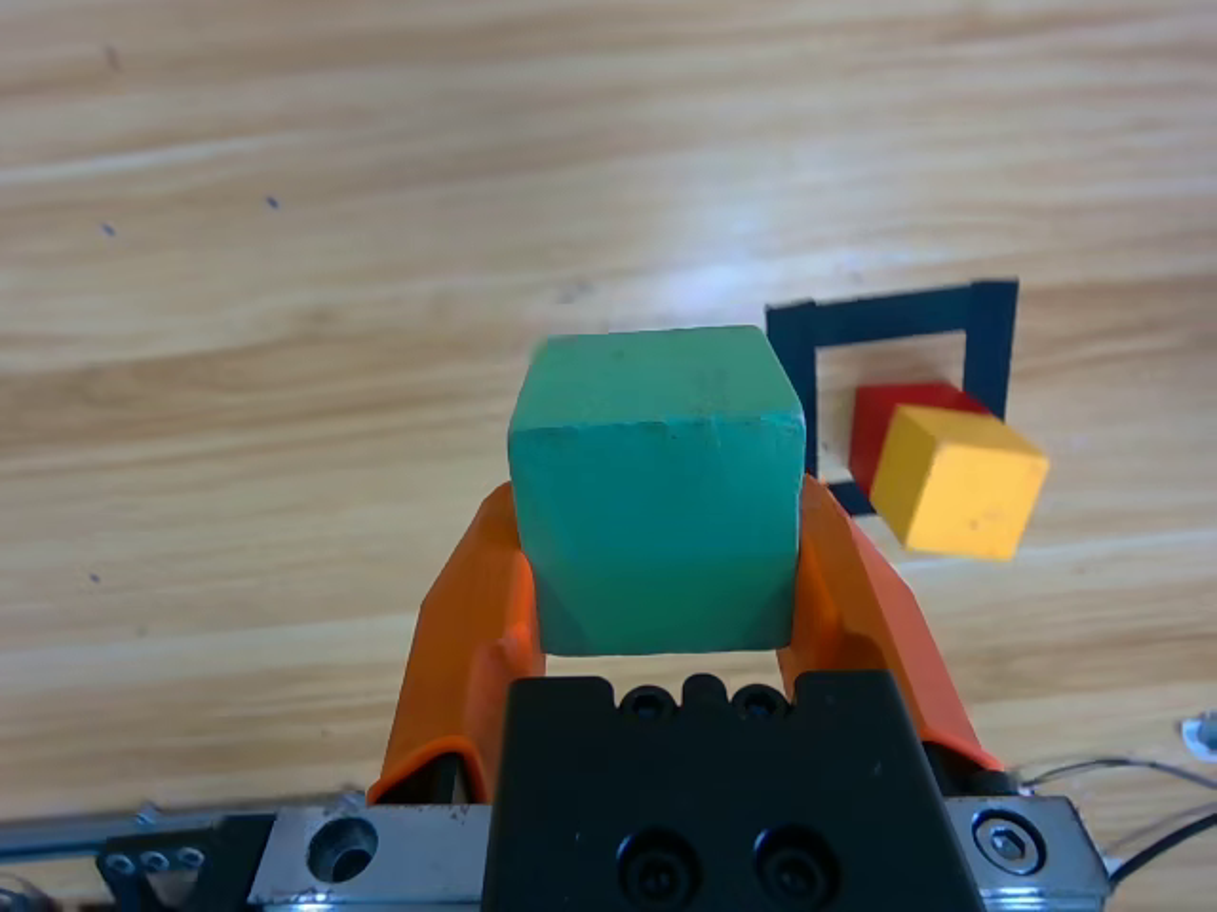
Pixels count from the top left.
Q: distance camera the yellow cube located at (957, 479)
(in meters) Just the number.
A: 0.249
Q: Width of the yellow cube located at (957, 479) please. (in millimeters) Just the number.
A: 55
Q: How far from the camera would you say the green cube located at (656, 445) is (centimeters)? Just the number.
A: 10.1
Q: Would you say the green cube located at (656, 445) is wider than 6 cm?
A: nope
